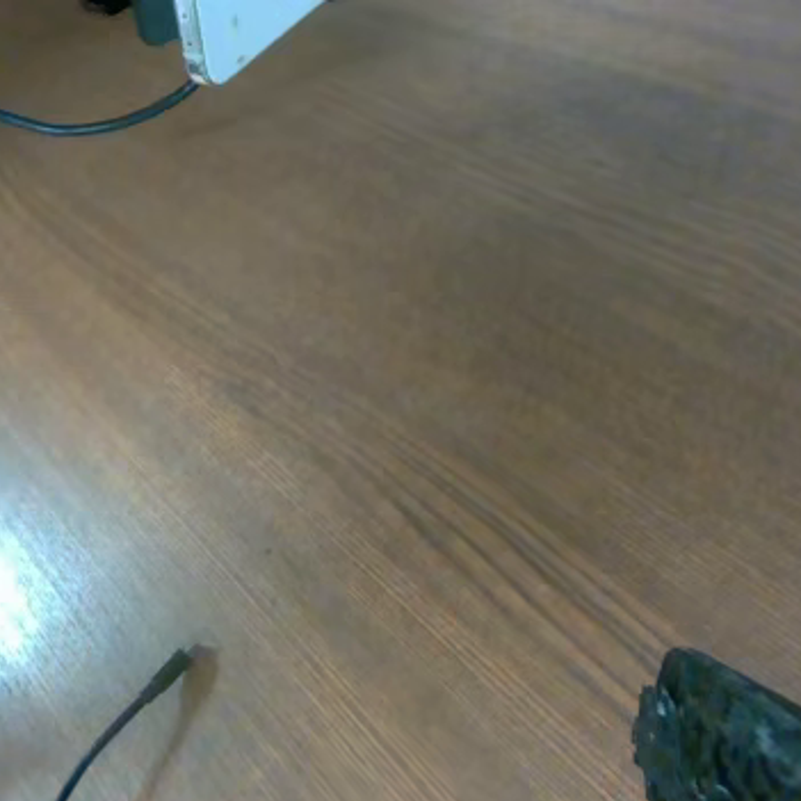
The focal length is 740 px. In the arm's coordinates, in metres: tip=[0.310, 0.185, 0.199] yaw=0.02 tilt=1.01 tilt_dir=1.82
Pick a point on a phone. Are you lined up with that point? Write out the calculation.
Phone: at (227, 42)
Where the gripper would land if lowered straight down: (502, 790)
Gap right in the image ~ -0.029 m
Gap up in the image ~ 0.174 m
Image right, in the arm's axes = (cos(yaw), sin(yaw)) = (cos(0.02), sin(0.02)) = (1.000, 0.020)
Image up, in the arm's axes = (-sin(yaw), cos(yaw)) = (-0.020, 1.000)
Move = gap right * image right + gap up * image up = -0.029 * (1.000, 0.020) + 0.174 * (-0.020, 1.000) = (-0.032, 0.173) m
Target = tip + move = (0.310, 0.185) + (-0.032, 0.173) = (0.278, 0.358) m
Distance to move = sqrt((-0.032)**2 + 0.173**2) = 0.176 m
Lined up (within 0.02 m)? 0.176 >= 0.02, so no
